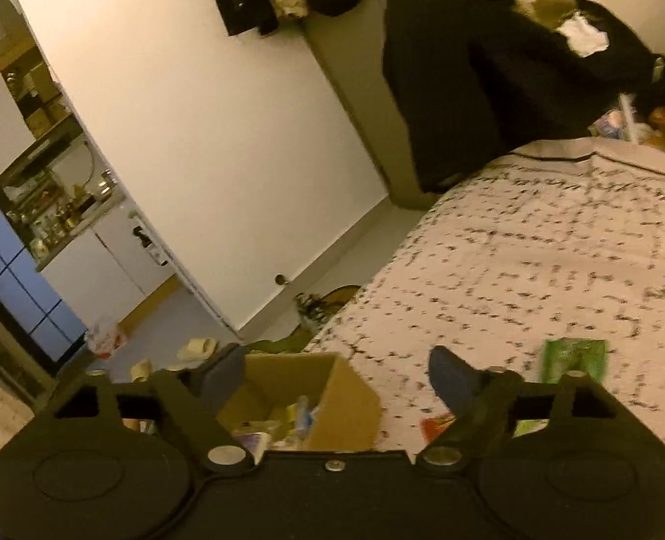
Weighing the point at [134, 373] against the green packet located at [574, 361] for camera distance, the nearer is the green packet located at [574, 361].
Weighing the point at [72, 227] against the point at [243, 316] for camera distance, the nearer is the point at [243, 316].
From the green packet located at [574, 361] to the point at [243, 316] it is 1.30 meters.
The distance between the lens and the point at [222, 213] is 1.29 meters.
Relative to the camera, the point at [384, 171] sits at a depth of 1.59 meters.
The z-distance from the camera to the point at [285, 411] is 0.40 meters.
